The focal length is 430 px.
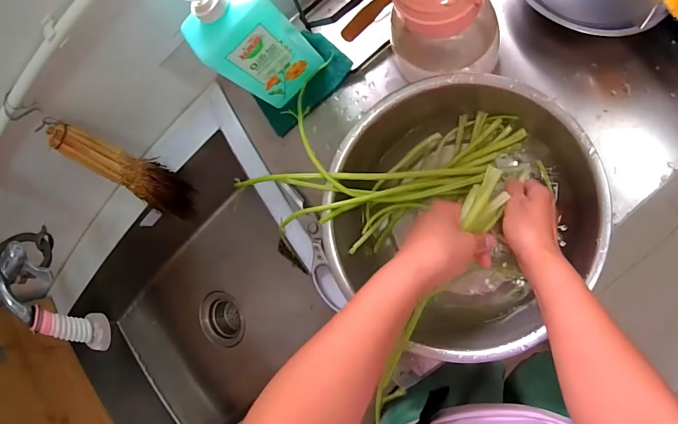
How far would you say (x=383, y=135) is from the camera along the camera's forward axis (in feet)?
1.766

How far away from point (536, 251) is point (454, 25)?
0.228m

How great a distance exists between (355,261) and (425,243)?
0.445 feet

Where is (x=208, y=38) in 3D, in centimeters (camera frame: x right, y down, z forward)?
(-14.1, -16.4, 39.6)

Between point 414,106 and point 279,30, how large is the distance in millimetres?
190

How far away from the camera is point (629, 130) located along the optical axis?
17.15 inches

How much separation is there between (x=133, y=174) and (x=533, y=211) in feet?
1.683

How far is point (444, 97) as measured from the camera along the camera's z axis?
1.640 ft

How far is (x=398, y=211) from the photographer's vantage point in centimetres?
50.2

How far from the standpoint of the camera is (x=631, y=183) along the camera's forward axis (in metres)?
0.435

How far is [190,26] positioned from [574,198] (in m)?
0.451

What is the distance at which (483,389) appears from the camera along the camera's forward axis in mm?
571

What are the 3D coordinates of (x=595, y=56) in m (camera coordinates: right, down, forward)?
(0.322, -0.206, 0.461)

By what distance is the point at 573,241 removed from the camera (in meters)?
0.418

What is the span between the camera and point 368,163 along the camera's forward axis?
0.544 meters

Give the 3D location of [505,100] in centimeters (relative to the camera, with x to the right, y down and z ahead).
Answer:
(18.8, -13.0, 46.0)

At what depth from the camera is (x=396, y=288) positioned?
0.340 metres
